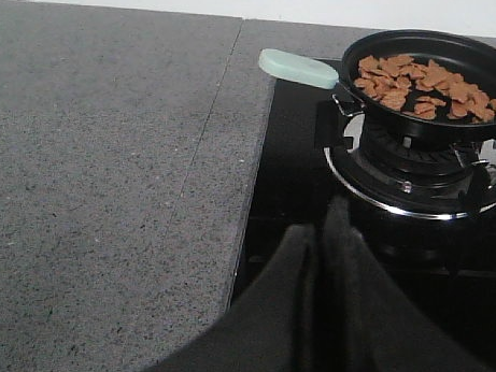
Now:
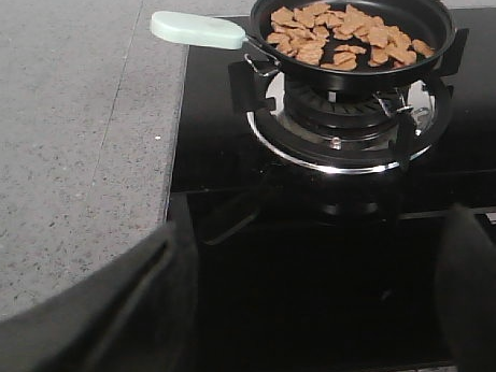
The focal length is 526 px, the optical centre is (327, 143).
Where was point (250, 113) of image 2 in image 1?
[327, 148]
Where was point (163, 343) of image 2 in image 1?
on the gripper
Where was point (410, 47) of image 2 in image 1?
[488, 106]
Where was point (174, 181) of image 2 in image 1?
[253, 202]
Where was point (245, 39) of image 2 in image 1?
[338, 81]
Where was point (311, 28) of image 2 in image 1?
[395, 77]
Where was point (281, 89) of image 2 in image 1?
[358, 130]
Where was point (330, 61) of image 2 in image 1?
[411, 110]
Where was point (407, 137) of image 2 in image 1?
[479, 189]
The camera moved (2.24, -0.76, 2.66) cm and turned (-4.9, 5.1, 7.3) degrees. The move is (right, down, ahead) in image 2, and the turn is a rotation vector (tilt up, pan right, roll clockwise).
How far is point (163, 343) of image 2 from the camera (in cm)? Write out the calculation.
Match in image 1: it moves with the camera, so can't triangulate
Depth ≈ 9.7 cm
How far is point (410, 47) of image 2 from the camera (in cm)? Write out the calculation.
Match in image 1: (488, 106)
Lens distortion: small
Without the rotation = (488, 106) rotated by (4.9, -5.1, -7.3) degrees = (431, 45)
Shift in x = 431 - 410 = 21 px
Pixels from centre = 431 - 327 = 104 px
Depth = (focal length * move right - pixels from centre * move ahead) / shift = (526 * 2.24 - 104 * 2.66) / 21 = (1178.24 - 276.64) / 21 = 901.6 / 21 = 42.9 cm
